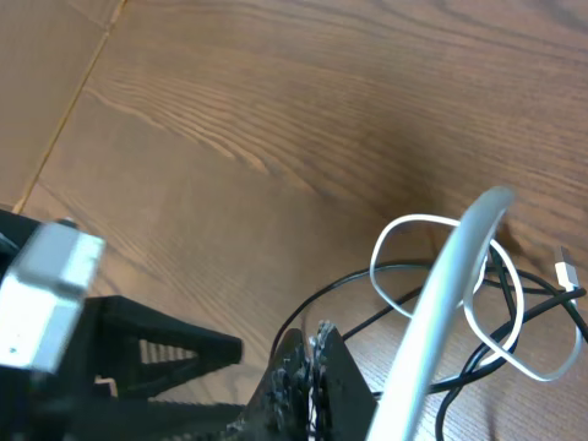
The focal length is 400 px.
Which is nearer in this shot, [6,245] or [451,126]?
[6,245]

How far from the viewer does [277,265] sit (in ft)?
1.41

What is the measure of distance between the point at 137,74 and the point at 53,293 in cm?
61.8

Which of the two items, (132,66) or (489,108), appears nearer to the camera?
(489,108)

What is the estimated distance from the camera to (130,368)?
0.691 feet

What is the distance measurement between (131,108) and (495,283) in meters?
0.59

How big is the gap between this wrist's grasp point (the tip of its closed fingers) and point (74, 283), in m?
0.09

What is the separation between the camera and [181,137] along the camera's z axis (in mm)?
564

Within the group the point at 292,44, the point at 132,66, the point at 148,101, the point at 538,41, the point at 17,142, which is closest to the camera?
the point at 538,41

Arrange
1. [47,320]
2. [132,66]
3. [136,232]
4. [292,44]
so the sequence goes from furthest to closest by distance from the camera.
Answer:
1. [132,66]
2. [136,232]
3. [292,44]
4. [47,320]

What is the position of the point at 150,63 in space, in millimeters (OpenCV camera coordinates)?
(-235, -258, 651)

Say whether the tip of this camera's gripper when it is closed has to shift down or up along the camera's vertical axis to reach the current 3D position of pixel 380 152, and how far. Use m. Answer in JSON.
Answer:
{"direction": "up", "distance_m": 0.103}

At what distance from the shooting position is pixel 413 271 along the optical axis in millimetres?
356

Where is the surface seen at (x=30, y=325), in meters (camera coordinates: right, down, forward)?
(-0.092, 0.037, 0.140)

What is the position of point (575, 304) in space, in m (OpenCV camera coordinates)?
(0.208, 0.062, 0.288)

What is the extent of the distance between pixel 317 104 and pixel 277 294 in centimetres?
21.8

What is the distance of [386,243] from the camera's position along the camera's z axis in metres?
0.38

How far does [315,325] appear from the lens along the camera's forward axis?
0.39 meters

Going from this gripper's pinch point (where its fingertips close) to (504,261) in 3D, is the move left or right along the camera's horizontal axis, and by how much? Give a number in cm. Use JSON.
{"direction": "right", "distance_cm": 16.7}

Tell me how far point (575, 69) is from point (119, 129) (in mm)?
614

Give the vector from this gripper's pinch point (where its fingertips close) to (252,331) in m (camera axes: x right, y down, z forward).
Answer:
(-0.045, 0.084, 0.333)

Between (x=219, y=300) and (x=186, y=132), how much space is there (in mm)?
247

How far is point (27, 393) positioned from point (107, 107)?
625 millimetres

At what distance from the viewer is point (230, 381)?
1.402 ft

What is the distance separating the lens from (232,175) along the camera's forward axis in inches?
19.53

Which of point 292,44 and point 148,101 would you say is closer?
point 292,44

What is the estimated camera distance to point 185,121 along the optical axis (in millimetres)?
569
